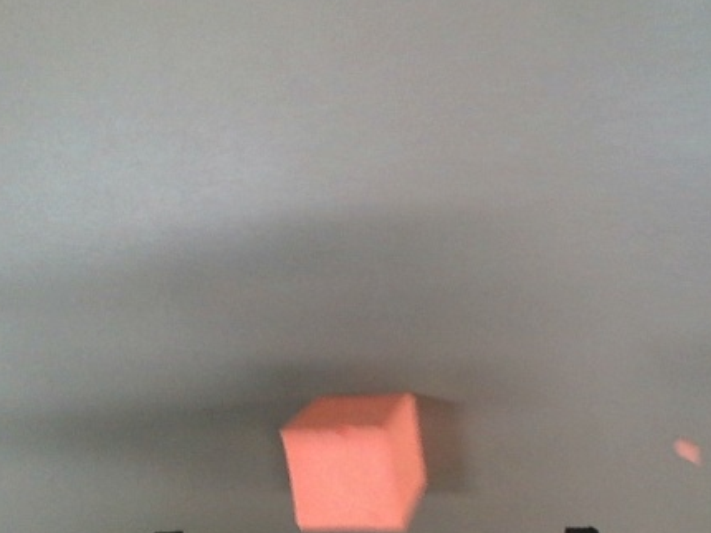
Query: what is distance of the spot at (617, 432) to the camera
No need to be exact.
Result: 14 inches
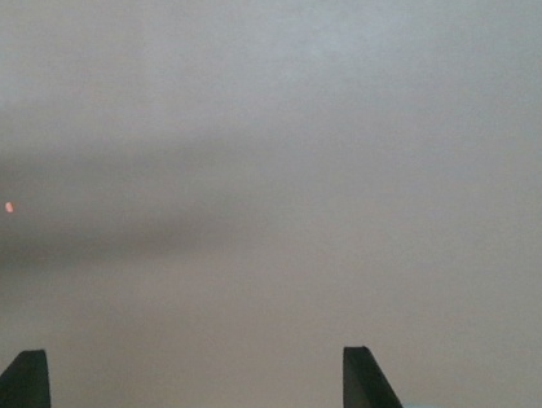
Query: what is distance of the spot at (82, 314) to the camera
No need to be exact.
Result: 25 inches
